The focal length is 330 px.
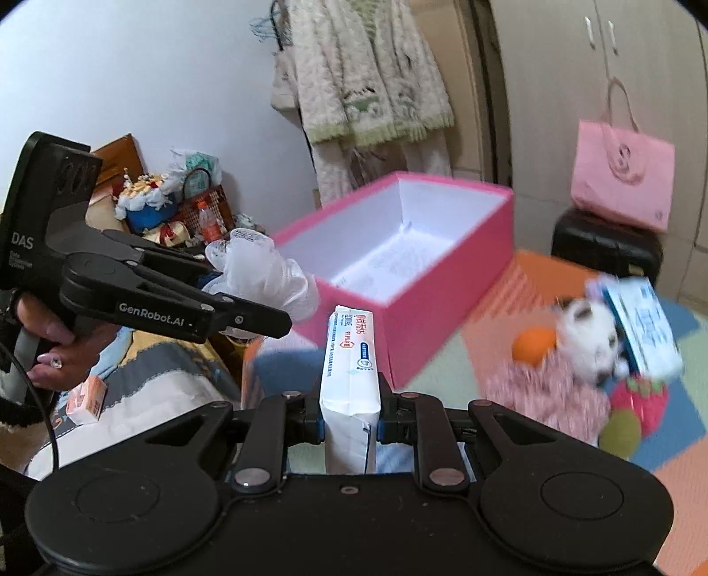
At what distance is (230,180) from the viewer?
4.506ft

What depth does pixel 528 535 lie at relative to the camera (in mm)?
37

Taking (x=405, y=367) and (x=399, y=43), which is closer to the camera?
(x=405, y=367)

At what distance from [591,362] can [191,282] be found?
34.3 cm

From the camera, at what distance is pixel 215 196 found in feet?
4.005

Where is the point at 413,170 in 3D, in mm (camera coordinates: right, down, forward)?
(262, -557, 1243)

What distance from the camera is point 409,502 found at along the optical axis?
0.050 meters

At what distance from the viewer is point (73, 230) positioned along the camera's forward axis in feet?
0.475

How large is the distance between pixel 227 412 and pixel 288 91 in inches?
59.98

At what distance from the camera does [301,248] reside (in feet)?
1.382

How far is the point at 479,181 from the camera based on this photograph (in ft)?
3.927

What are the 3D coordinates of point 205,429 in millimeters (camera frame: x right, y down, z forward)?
(-36, 30, 72)

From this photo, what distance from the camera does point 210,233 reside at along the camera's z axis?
3.651ft

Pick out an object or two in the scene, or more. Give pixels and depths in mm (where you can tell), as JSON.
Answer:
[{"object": "white tissue pack", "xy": [349, 376], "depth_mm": 113}, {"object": "sponge", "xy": [265, 274], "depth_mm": 192}, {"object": "blue-white pack", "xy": [642, 332]}, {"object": "pink floral cloth", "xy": [544, 390], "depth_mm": 229}, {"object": "pink box", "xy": [442, 310], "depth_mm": 316}]

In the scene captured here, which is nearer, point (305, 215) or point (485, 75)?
point (485, 75)

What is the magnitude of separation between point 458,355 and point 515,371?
7.8cm

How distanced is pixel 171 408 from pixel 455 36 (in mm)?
1473

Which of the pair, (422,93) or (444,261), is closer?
(444,261)
